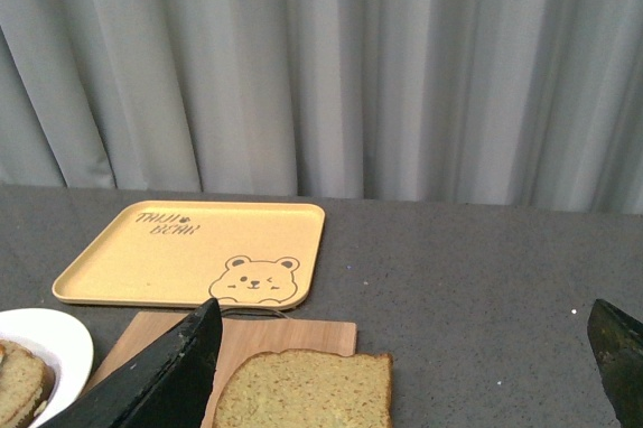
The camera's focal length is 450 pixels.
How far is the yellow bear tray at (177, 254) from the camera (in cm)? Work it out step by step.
Actual size ~ 30.9 cm
Edges: (83, 251), (316, 256)
Size in pixels = sqrt((316 - 83)**2 + (256 - 251)**2) = 233 px
Depth = focal length * actual size / size in pixels = 450 * 30.9 / 233 = 59.7 cm
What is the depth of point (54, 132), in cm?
68.6
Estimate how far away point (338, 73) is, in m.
0.631
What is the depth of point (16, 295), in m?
0.532
